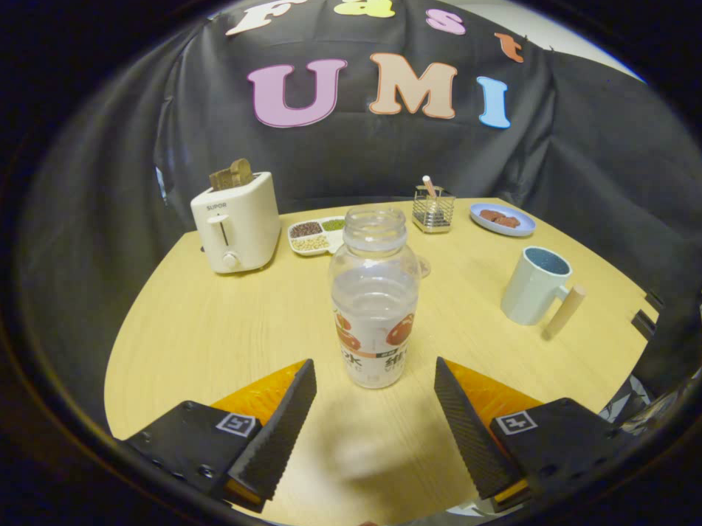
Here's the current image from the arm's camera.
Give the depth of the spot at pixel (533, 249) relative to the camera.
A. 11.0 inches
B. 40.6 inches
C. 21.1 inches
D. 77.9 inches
A

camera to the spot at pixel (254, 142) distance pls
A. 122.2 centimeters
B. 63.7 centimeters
B

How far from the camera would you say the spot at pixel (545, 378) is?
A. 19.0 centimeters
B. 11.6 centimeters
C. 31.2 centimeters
A

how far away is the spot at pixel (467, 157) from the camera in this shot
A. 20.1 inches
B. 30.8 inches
B

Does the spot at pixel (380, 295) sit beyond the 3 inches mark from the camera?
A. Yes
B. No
A

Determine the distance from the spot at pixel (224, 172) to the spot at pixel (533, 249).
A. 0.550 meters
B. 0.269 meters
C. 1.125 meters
A

